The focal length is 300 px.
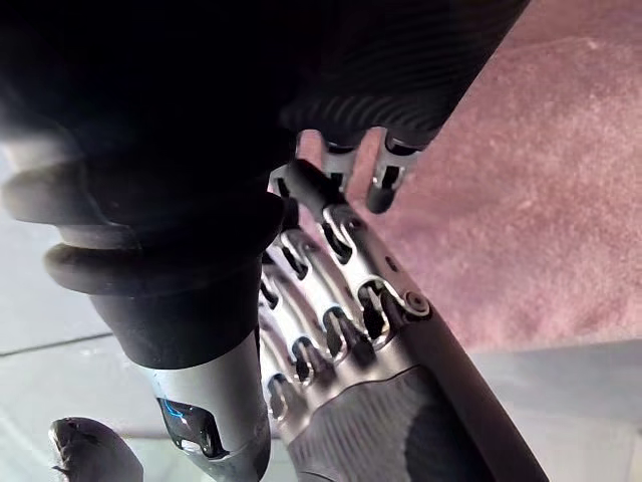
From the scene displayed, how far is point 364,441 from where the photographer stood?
0.101m

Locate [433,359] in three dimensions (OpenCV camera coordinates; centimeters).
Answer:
(3.8, 3.5, 9.7)

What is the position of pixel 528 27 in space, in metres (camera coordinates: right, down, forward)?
(0.119, -0.124, 0.167)

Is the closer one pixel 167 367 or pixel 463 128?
pixel 167 367

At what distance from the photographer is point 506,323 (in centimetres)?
23.1

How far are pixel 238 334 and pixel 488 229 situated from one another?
201mm

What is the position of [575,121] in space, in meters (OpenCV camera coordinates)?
(0.162, -0.080, 0.186)

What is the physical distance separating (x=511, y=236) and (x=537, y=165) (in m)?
0.050

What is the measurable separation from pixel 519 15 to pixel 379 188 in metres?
0.095

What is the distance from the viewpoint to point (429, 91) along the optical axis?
0.212 feet

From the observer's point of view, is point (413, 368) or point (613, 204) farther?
point (613, 204)

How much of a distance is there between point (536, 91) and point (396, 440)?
0.685 ft

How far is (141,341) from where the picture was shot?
67 millimetres

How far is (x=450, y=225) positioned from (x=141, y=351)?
0.702ft

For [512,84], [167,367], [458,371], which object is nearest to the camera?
[167,367]

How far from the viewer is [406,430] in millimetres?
92

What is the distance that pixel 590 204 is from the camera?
19.5 centimetres

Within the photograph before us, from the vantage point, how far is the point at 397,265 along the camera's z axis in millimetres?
111

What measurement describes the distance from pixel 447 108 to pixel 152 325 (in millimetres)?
83

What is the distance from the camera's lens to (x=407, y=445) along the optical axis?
9.1 centimetres

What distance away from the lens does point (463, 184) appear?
0.725 ft

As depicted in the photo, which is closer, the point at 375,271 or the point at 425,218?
the point at 375,271

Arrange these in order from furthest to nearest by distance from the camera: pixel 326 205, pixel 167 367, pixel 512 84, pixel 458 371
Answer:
pixel 512 84
pixel 326 205
pixel 458 371
pixel 167 367
